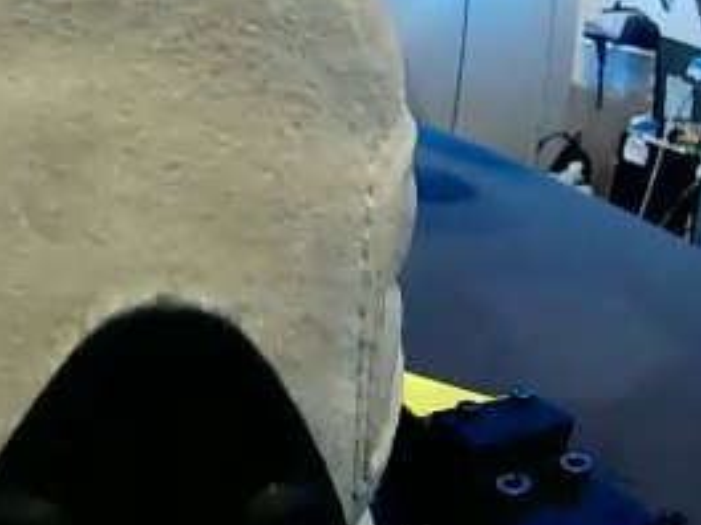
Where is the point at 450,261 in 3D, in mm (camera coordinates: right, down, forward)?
(50, 1, 278)

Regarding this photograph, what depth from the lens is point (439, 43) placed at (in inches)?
95.01

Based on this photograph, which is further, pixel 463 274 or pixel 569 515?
pixel 463 274

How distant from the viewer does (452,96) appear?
8.367 feet

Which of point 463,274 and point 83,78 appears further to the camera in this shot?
point 463,274

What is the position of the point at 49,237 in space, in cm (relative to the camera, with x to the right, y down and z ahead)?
(-2.6, -0.2, 4.4)

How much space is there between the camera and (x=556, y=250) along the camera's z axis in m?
0.309

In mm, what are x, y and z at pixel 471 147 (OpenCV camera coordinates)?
(120, -104, 529)

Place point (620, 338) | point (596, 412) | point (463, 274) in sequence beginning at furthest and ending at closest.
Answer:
point (463, 274), point (620, 338), point (596, 412)

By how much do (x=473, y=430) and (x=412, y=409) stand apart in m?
0.016

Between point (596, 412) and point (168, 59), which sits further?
point (596, 412)

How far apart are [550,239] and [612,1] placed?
9.843 ft

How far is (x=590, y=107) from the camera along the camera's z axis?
8.962 ft

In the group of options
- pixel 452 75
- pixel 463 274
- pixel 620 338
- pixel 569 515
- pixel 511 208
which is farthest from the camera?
pixel 452 75

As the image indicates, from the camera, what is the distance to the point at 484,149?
1.700ft

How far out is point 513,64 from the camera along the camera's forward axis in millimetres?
2517

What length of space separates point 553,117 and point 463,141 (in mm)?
2512

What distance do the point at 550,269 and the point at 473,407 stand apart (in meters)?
0.213

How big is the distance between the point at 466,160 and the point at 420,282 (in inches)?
9.80

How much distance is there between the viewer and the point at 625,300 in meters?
0.258

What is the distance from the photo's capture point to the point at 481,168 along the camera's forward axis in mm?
460

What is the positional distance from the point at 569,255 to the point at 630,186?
2413mm

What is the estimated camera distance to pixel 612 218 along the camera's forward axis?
37.6 cm
